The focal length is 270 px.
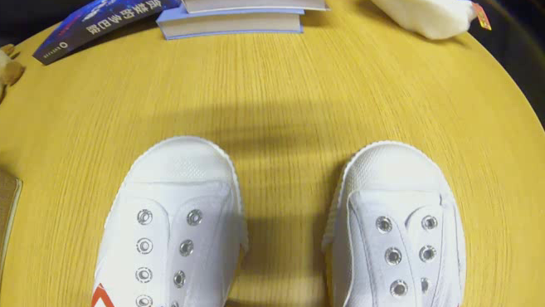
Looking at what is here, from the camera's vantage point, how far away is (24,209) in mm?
182

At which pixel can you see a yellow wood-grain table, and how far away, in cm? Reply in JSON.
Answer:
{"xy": [286, 97], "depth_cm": 22.8}

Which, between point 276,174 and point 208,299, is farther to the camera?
point 276,174

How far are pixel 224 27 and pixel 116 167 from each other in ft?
0.71

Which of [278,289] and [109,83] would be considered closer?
[278,289]

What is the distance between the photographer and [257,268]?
155mm

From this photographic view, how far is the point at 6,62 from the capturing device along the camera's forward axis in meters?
0.31

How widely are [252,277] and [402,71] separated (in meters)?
0.26

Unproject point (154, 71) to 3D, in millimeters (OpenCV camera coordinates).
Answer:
(-118, -107, 265)

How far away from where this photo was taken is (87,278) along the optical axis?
148 mm

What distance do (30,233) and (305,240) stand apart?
0.806ft

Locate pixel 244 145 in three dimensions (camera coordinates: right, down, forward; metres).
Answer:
(-0.021, -0.007, 0.204)

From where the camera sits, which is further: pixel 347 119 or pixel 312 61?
pixel 312 61

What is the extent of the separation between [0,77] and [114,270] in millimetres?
504

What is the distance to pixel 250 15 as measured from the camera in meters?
0.27

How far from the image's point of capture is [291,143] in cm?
20.3

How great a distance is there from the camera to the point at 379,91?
0.23 m

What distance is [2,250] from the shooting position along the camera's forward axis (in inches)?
6.01
